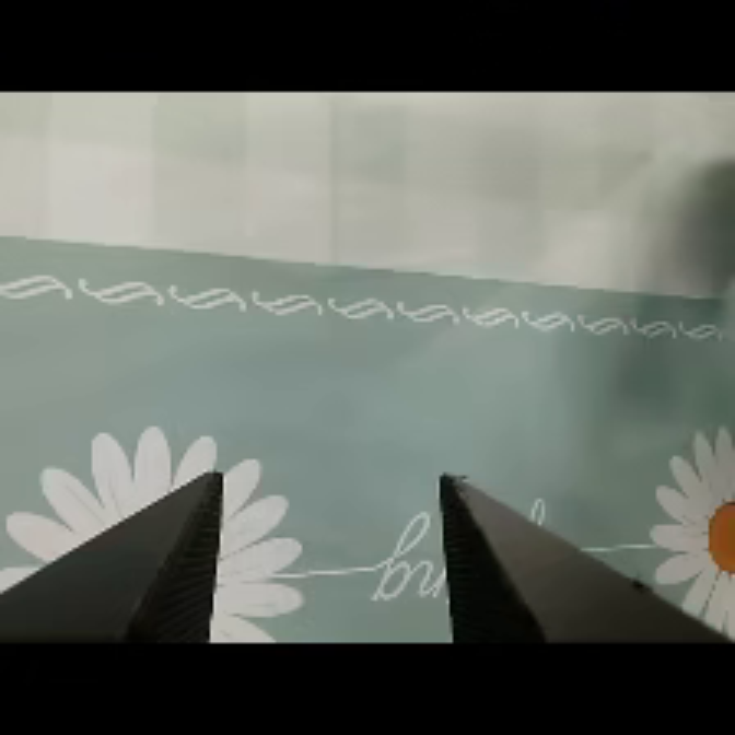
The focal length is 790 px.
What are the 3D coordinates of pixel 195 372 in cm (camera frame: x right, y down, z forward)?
(-6.0, -0.3, 31.9)

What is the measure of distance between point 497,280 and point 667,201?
4.94 inches

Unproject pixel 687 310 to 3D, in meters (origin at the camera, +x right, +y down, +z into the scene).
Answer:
(0.190, -0.039, 0.435)

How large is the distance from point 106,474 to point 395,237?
164mm

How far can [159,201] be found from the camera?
1.043 feet

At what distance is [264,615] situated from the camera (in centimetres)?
32.2

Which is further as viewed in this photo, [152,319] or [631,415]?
[631,415]

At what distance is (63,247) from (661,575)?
0.333 metres

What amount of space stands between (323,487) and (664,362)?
0.687ft

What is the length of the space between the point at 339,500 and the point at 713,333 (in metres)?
0.246

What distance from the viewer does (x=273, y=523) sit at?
32.7 cm

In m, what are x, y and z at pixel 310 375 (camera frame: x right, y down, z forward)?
(-0.014, -0.002, 0.339)

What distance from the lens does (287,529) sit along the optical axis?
329 millimetres

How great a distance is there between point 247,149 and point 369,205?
6.0 centimetres

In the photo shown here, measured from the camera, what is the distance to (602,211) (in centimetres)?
41.4

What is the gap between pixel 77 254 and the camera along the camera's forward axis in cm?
30.3

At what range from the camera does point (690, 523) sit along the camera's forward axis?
1.393ft

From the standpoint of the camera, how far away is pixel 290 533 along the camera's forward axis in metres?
0.330

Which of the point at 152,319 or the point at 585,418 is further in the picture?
the point at 585,418

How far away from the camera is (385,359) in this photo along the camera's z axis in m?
0.355
